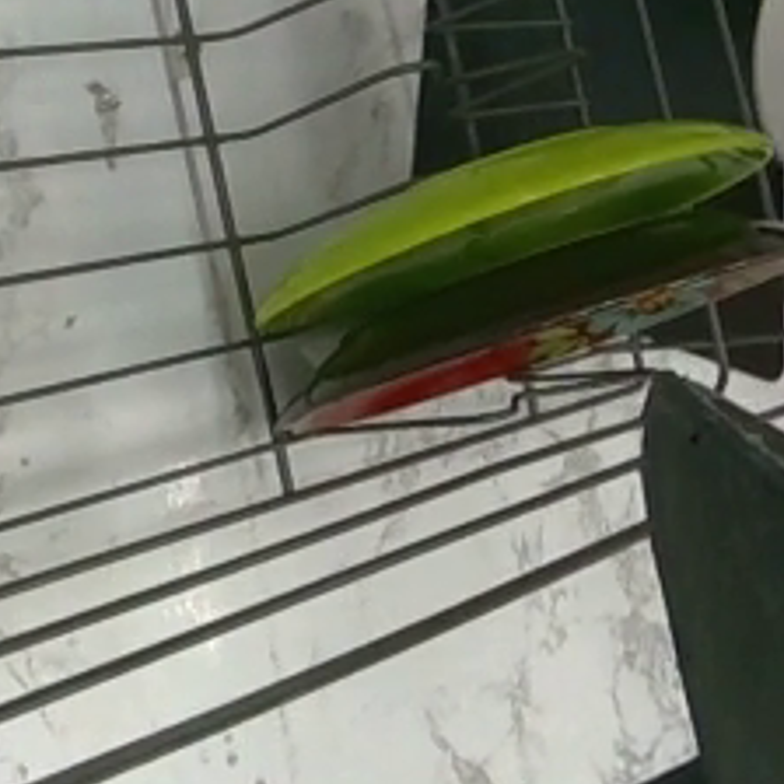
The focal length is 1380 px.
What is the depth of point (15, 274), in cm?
38.2
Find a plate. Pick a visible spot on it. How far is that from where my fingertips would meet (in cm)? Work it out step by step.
Where the fingertips would meet: pixel (245, 422), depth: about 14.9 cm
Plate: pixel (509, 208), depth: about 32.3 cm
Forward = object depth - fingertip depth = 32.3 - 14.9 = 17.4 cm
Right of the fingertips: about 6.0 cm
Down from the fingertips: about -2.8 cm
Total distance = sqrt(forward^2 + right^2 + down^2) = sqrt(17.4^2 + 6.0^2 + (-2.8)^2) = 18.6 cm
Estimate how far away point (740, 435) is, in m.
0.123
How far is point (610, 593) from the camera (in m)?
0.501
